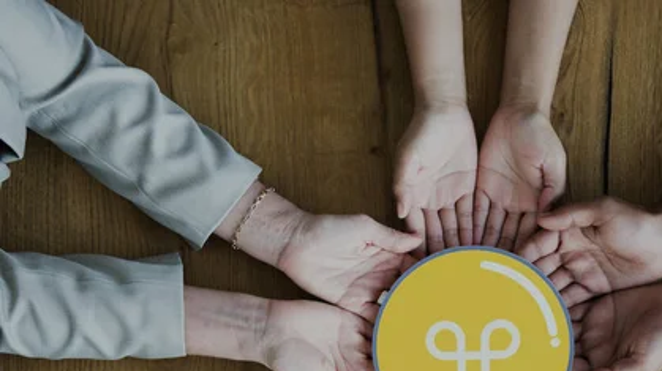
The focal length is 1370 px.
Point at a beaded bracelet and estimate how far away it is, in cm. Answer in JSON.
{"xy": [250, 213], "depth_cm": 126.4}
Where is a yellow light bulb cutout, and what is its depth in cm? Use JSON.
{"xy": [474, 360], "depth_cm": 121.7}
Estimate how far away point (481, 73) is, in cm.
130.8
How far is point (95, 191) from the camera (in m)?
1.31
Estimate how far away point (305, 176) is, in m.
1.31
